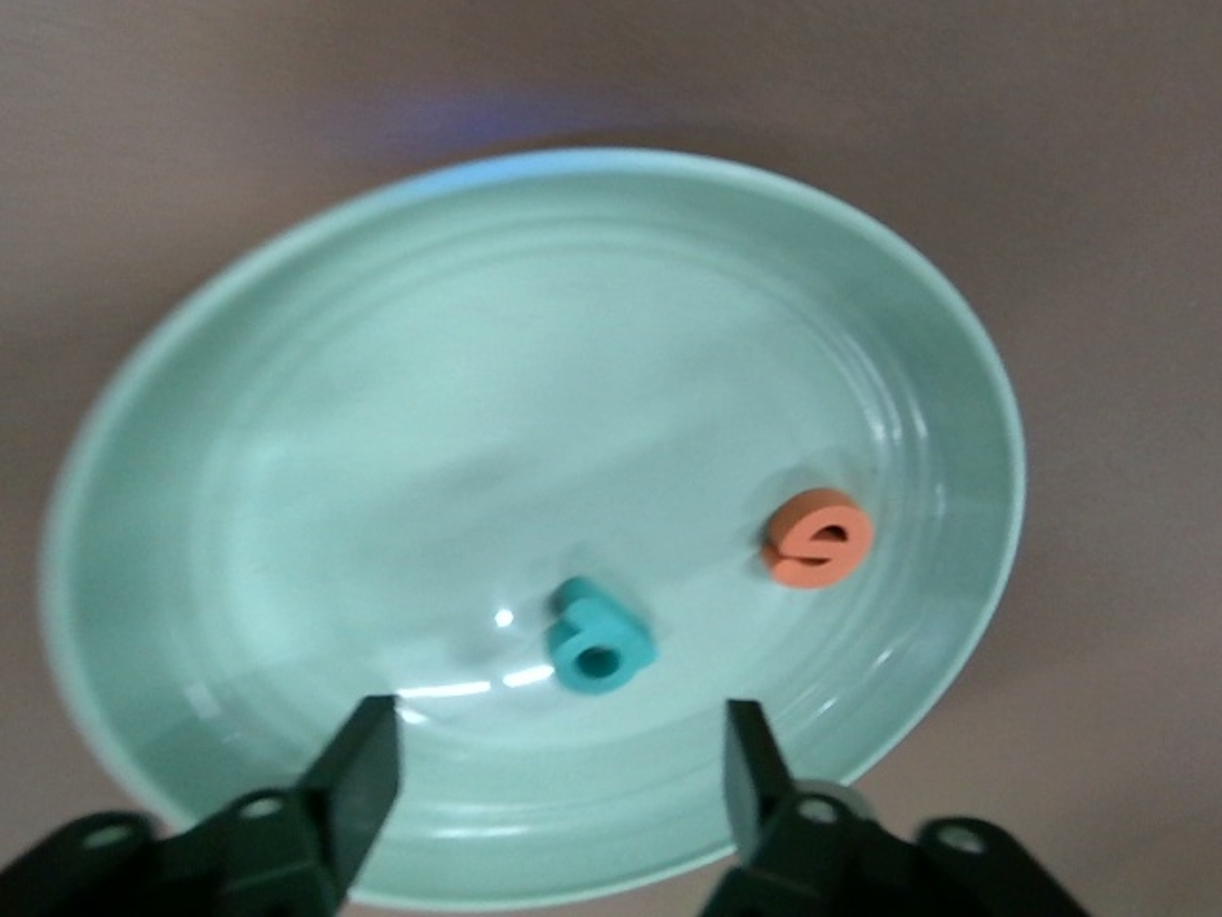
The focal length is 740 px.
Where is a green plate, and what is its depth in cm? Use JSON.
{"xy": [287, 438], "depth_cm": 14.4}
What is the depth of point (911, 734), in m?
0.25
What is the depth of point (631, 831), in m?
0.21
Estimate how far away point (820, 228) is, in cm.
12.2
